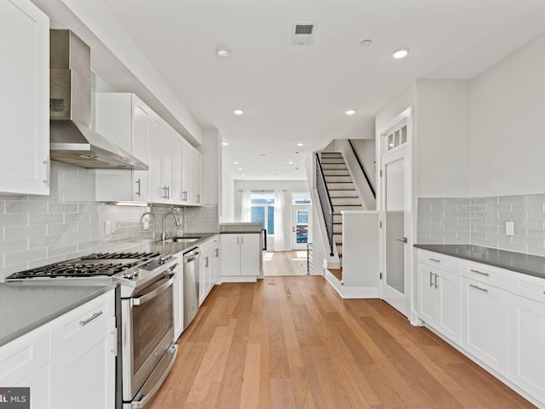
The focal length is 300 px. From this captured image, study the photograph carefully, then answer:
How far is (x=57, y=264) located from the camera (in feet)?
6.74

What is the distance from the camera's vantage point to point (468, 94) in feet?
11.3

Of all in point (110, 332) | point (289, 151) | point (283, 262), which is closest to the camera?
point (110, 332)

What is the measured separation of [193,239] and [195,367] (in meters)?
2.14

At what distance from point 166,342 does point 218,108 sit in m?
3.08

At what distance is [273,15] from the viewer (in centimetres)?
225

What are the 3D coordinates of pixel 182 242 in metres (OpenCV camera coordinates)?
(-1.16, 0.49, 3.85)

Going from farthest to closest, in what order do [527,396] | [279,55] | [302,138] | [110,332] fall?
[302,138] > [279,55] > [527,396] > [110,332]

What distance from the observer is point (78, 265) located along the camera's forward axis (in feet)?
6.64

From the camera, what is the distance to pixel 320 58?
2891 millimetres

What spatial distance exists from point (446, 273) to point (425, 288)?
0.45 m

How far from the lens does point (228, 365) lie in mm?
2577

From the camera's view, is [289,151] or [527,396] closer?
[527,396]

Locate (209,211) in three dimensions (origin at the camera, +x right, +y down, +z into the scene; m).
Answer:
(-1.15, 0.12, 5.44)

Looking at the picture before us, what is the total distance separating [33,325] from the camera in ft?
3.72

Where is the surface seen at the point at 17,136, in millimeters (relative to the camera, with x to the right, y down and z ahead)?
(-1220, -326, 1429)

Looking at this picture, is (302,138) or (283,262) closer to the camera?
(302,138)

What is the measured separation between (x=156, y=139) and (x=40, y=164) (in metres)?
1.75

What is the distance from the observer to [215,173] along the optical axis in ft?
18.0

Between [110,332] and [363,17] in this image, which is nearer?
[110,332]

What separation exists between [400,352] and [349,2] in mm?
2946

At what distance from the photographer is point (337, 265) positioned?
5.85 m

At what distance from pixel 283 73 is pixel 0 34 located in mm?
2356
